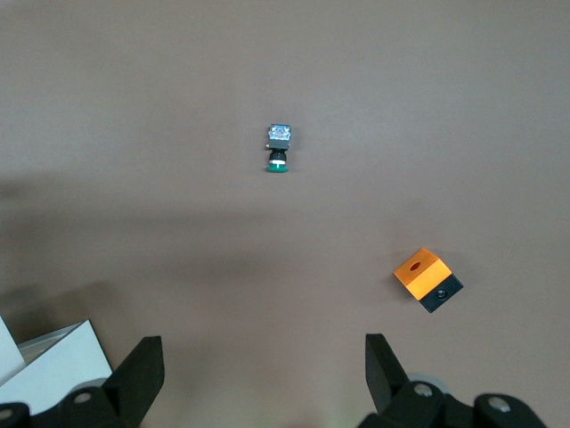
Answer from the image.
Let me know the depth of the spot at pixel (126, 109). Report lengths in cm. Digits only.
60.0
Let me know the depth of the spot at pixel (361, 281). Report lengths in cm. Digits only.
64.0
Let me know the depth of the spot at pixel (364, 98). Report lengths in cm. Digits only.
58.4
Let me know the depth of the spot at pixel (472, 157). Report lengths in cm. Digits only.
59.5
Let me know the depth of the spot at pixel (57, 181). Report lengths in cm. Digits only.
62.4
Let me know the depth of the spot at pixel (467, 44). Report lengths in cm. Digits only.
56.4
